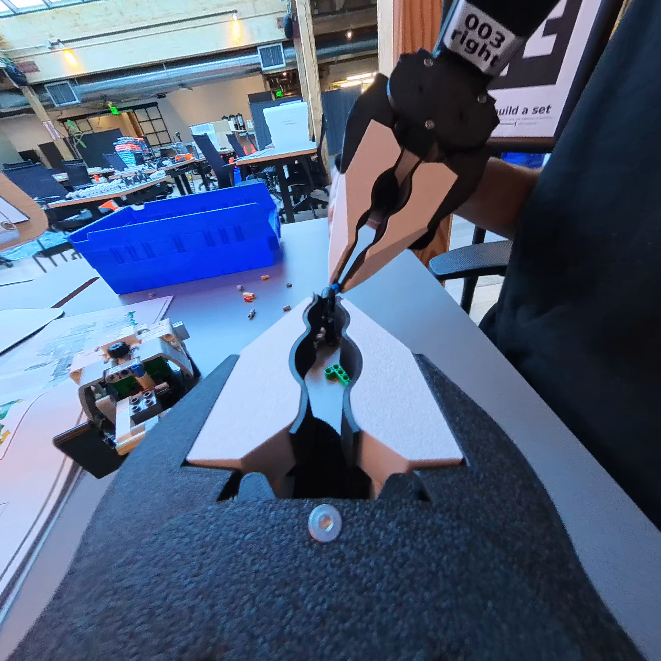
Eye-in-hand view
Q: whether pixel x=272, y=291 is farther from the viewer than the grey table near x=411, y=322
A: Yep
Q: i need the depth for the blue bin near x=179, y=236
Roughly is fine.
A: Somewhere near 41 cm.
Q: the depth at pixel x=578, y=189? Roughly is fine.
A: It's roughly 22 cm from the lens.
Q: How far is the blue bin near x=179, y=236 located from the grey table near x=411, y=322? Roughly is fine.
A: Approximately 36 cm.
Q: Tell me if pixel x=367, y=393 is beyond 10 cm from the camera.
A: Nope
